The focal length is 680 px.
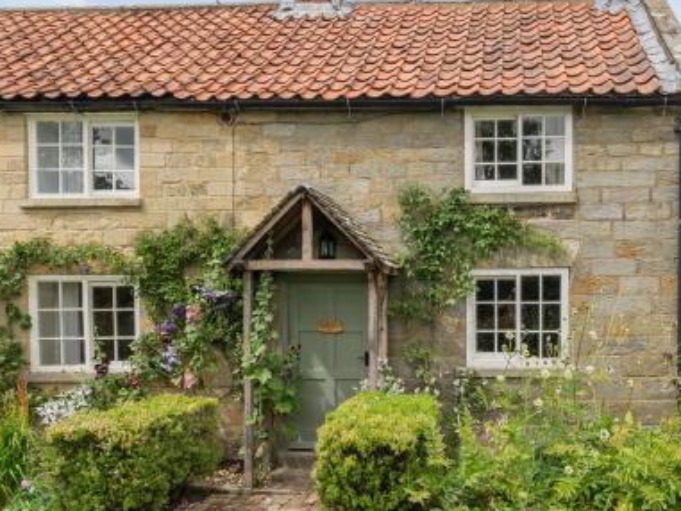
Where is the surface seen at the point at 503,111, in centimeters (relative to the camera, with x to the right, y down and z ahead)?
(224, -198, 895)

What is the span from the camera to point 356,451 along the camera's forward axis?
6.27m

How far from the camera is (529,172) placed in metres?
9.11

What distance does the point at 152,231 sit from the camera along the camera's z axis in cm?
983

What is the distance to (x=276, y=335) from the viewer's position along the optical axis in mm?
8895

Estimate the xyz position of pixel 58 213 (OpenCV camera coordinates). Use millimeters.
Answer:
(-3966, -633, 10084)

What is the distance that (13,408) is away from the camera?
846 centimetres

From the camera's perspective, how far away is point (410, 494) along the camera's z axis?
621cm

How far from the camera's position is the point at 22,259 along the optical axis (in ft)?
33.1

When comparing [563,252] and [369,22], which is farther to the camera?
[369,22]

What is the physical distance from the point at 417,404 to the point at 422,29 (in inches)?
257

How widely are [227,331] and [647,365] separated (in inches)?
221

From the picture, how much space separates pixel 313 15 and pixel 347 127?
3.52 metres

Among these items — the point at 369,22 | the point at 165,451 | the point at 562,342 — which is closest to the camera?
the point at 165,451

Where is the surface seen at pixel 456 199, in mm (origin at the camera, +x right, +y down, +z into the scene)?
(1575, -765, 8935)

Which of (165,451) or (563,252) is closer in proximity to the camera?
(165,451)

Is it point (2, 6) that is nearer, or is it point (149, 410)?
point (149, 410)

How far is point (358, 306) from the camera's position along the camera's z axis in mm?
9351

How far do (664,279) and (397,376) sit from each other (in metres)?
3.78

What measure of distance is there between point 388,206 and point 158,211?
10.7 feet

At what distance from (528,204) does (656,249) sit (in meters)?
1.80

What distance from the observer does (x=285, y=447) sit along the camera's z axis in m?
9.60

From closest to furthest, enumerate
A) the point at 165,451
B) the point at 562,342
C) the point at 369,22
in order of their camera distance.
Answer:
the point at 165,451 → the point at 562,342 → the point at 369,22
